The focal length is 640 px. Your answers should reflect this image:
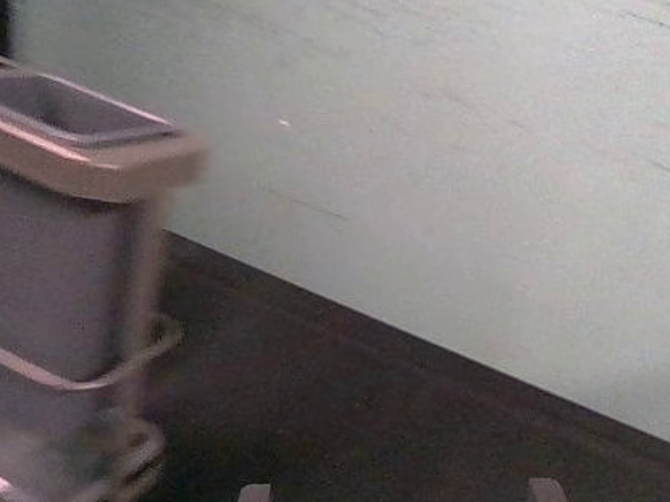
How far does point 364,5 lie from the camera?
0.71 metres

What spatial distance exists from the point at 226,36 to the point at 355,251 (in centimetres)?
30.3

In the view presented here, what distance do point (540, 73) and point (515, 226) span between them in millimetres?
169

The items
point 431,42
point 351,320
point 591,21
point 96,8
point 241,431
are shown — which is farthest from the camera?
point 96,8

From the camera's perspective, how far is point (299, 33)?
741 millimetres

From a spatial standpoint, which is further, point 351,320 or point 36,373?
point 351,320

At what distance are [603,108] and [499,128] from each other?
107 millimetres

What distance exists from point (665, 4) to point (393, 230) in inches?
14.52

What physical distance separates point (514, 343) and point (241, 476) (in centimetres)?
52.5

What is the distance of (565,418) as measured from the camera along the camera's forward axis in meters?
0.42

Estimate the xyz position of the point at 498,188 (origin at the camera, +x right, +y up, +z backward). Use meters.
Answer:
(0.184, 0.071, -0.715)

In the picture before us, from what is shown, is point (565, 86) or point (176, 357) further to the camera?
point (565, 86)

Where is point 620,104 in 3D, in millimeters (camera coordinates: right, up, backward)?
(293, 151, -644)

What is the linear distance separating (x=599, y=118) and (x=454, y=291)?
10.07 inches

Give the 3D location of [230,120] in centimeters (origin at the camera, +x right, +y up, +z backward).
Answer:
(-13.1, 16.3, -80.6)

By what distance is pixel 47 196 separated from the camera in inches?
7.77

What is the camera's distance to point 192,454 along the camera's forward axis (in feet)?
1.04

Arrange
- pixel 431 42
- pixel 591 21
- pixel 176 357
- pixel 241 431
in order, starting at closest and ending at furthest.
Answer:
pixel 241 431
pixel 176 357
pixel 591 21
pixel 431 42

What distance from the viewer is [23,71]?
235 millimetres

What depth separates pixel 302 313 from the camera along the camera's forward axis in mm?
461

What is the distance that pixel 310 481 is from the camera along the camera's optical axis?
12.62 inches

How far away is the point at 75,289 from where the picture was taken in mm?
212

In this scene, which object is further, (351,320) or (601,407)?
(601,407)
